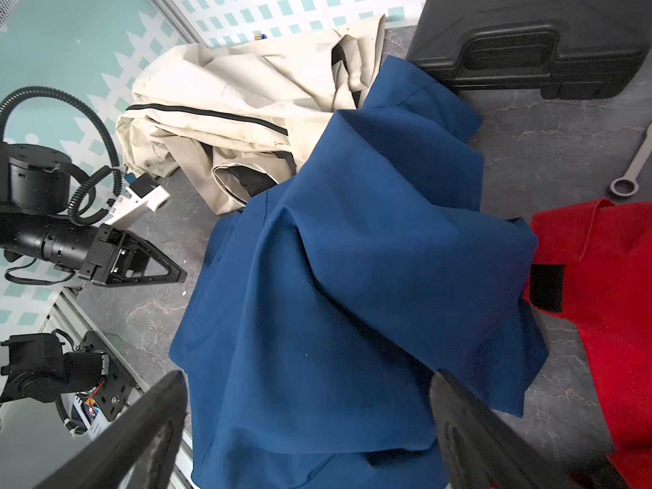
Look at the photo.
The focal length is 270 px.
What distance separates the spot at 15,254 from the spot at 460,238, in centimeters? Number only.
48.2
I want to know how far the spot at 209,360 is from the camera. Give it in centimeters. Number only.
27.1
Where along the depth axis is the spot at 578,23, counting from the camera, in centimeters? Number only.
29.9
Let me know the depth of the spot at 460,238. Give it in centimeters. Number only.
13.2
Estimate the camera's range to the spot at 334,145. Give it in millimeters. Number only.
153
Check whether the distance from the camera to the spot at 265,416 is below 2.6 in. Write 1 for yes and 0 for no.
0
